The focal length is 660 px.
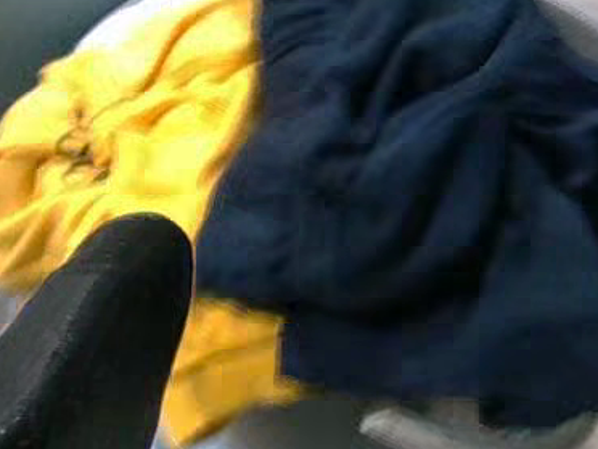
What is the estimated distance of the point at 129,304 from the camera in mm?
79

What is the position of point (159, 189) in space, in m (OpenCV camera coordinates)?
(-0.053, -0.013, 0.254)

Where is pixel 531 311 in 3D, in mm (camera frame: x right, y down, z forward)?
(77, 29, 210)

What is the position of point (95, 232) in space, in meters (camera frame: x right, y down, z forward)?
(-0.028, 0.001, 0.093)

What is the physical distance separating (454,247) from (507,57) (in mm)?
81

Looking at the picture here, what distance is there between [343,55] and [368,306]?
0.09 metres

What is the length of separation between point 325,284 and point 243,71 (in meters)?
0.12

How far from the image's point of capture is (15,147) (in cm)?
28.3

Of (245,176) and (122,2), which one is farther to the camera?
(122,2)

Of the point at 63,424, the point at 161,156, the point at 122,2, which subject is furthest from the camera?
the point at 122,2

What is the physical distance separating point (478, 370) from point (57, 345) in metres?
0.17

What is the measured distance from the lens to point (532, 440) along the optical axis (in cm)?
24.7

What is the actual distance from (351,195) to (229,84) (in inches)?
4.22

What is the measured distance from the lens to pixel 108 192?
10.18 inches

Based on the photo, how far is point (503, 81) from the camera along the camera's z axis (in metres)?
0.23

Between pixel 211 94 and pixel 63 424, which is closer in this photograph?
pixel 63 424

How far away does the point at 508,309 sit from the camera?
210mm

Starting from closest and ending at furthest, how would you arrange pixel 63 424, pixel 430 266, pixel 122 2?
pixel 63 424, pixel 430 266, pixel 122 2

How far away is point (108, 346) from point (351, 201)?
135mm

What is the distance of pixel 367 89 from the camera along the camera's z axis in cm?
21.9

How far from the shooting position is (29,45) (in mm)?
377

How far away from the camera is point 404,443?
0.25m

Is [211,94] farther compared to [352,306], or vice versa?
[211,94]
